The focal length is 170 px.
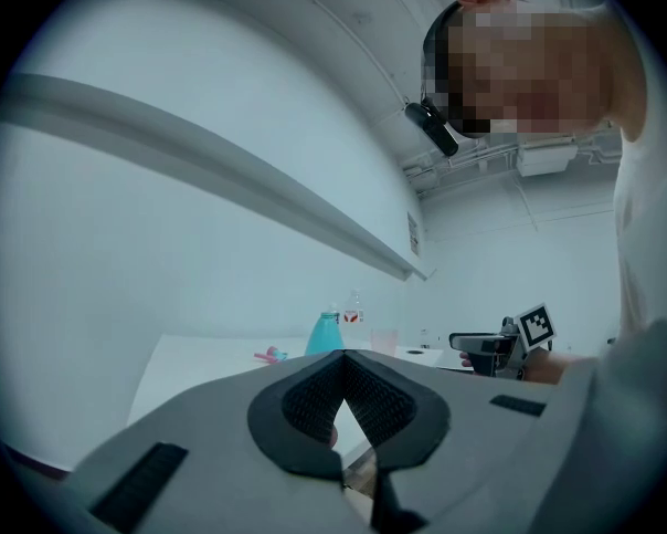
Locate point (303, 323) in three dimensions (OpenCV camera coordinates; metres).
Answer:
(-0.162, 0.299, 0.854)

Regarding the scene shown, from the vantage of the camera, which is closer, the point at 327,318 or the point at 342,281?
the point at 327,318

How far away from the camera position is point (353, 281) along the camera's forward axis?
1.23 m

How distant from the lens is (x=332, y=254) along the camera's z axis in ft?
3.61

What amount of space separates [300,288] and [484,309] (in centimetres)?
246.6

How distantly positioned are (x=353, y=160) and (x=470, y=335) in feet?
4.47

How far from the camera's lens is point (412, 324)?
6.407ft

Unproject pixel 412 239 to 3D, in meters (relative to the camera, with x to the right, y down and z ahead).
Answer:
(1.037, -0.369, 2.054)

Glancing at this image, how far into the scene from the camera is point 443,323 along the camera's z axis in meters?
2.09

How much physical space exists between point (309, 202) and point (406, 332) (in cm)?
183.2

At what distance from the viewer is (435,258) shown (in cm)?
243.5

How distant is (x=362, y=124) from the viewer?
4.812 feet

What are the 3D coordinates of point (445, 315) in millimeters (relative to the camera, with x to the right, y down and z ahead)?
(1636, 711, 2101)

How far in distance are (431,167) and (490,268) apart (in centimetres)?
174.9

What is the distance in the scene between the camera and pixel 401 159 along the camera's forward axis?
2.11m

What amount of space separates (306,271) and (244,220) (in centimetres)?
41.1

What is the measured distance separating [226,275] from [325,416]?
2.271ft

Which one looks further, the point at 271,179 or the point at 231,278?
the point at 271,179

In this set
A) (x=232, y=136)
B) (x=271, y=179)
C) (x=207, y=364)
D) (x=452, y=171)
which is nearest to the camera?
(x=207, y=364)

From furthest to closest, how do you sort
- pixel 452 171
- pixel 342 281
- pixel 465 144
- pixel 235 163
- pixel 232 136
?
pixel 452 171 > pixel 465 144 > pixel 342 281 > pixel 235 163 > pixel 232 136

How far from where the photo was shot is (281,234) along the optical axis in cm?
83.5

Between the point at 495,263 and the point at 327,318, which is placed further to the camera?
the point at 495,263

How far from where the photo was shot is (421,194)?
2.71 meters
